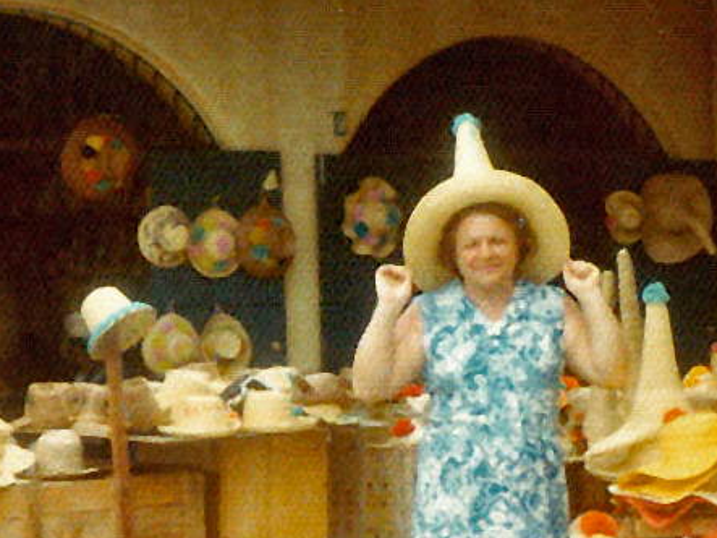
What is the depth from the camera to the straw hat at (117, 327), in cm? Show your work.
Edge pixels: (81, 318), (156, 318)
True size across the line of sight ≈ 22.2 cm
Size in the image = 156 - 81 = 75 px
Focal length ≈ 2000 px
Depth = focal length × true size / size in the image = 2000 × 22.2 / 75 = 592.0 cm
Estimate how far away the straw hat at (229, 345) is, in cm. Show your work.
Edge pixels: (225, 313), (225, 372)
True size across the line of sight ≈ 30.9 cm
Size in the image = 372 - 313 = 59 px
Depth = focal length × true size / size in the image = 2000 × 30.9 / 59 = 1047.5 cm
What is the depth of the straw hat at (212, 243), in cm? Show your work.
Edge pixels: (212, 207), (212, 279)
True size across the line of sight ≈ 37.0 cm
Size in the image = 279 - 207 = 72 px
Depth = focal length × true size / size in the image = 2000 × 37.0 / 72 = 1027.8 cm
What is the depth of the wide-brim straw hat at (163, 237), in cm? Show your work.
Edge pixels: (163, 204), (163, 268)
True size across the line of sight ≈ 32.5 cm
Size in the image = 268 - 204 = 64 px
Depth = focal length × true size / size in the image = 2000 × 32.5 / 64 = 1015.6 cm
